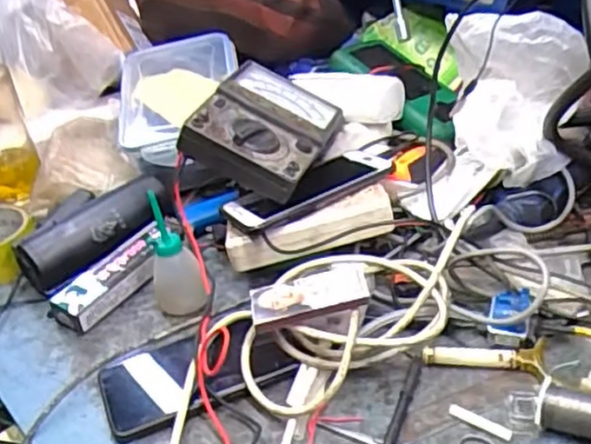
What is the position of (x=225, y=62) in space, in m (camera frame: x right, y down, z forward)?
(-0.084, -0.192, 0.856)

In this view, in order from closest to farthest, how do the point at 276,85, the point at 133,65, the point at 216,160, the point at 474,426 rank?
the point at 474,426 → the point at 216,160 → the point at 276,85 → the point at 133,65

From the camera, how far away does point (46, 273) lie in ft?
2.118

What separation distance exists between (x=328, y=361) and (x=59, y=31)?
1.716ft

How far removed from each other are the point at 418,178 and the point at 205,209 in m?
0.224

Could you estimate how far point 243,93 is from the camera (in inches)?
26.20

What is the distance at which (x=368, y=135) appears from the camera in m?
0.759

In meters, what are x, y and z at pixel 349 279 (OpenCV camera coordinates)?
(0.042, 0.044, 0.534)

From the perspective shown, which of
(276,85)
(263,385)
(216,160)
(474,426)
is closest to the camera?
(474,426)

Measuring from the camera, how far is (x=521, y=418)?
49.2cm

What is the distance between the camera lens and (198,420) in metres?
0.524

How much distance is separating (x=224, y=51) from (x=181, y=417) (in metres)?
0.465

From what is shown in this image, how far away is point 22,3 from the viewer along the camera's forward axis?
795mm

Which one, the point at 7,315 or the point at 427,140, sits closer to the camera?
the point at 7,315

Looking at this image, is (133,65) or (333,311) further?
(133,65)

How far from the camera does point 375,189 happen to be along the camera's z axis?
0.639 m

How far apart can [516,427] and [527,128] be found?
0.273 m

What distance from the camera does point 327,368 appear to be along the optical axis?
0.542 metres

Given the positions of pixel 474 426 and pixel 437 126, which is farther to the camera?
pixel 437 126

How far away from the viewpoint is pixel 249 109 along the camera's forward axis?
662 millimetres

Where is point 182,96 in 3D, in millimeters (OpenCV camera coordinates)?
(-137, -154, 873)

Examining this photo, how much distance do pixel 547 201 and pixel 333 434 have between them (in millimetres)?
298

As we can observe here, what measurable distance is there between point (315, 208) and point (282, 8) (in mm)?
297
